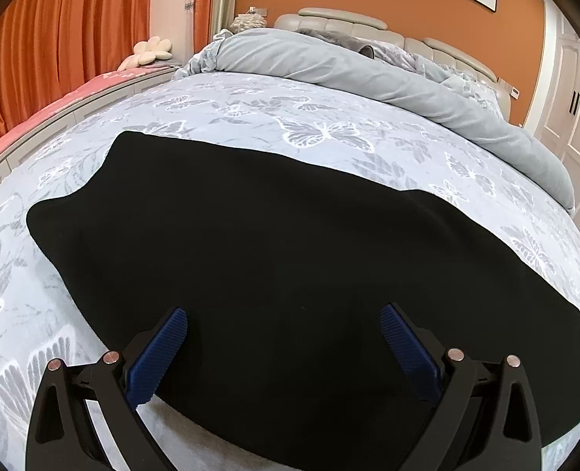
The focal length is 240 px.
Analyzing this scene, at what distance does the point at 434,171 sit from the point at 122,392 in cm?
41.1

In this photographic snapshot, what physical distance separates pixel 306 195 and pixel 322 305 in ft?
0.283

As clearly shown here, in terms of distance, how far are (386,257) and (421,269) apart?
31 millimetres

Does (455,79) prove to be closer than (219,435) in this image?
No

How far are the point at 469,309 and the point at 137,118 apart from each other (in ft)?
1.809

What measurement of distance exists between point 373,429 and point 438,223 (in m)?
0.167

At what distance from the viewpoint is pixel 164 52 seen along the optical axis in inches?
50.55

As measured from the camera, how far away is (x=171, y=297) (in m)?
0.118

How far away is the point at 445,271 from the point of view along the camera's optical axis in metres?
0.156

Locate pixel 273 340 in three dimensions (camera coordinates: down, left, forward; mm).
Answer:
(53, 8, 113)

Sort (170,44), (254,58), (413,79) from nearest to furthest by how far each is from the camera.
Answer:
(413,79) < (254,58) < (170,44)

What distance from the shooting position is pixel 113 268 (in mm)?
122

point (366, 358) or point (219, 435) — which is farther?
point (366, 358)

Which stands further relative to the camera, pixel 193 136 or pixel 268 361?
pixel 193 136

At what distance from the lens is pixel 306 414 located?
0.090 metres

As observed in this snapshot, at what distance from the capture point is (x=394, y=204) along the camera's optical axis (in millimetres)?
185

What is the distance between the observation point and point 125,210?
0.152 meters

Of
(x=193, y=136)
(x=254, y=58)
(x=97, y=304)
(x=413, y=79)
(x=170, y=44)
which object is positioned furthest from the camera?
(x=170, y=44)

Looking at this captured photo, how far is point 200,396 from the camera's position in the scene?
0.089 meters

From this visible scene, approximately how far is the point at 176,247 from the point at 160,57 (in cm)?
204.3

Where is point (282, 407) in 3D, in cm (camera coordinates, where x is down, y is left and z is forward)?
(8.1, 0.3, 9.1)

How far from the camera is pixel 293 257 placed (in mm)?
146

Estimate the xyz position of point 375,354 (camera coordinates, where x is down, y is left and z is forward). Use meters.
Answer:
(0.066, -0.048, 0.116)
